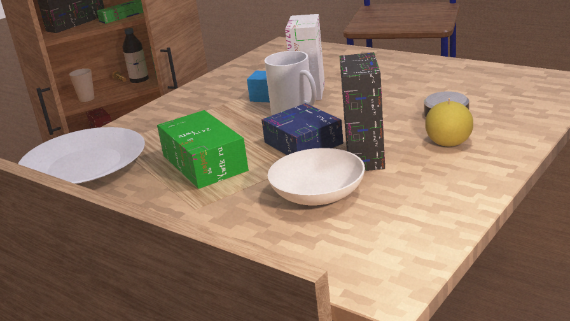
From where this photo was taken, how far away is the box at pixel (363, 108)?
1.14 meters
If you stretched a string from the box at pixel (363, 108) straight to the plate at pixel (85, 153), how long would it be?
0.57 meters
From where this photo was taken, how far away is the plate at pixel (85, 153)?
1.37 meters
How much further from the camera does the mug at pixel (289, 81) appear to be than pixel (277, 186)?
0.29 meters
